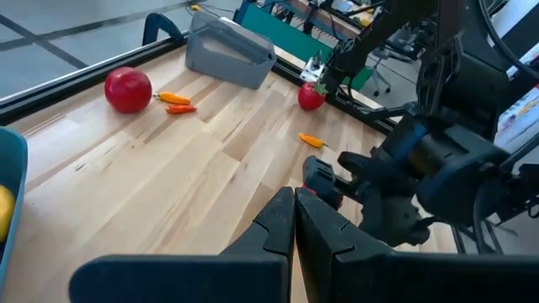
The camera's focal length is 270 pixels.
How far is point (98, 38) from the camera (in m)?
2.039
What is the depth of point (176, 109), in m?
0.477
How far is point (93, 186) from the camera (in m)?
0.333
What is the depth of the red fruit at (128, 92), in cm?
41.1
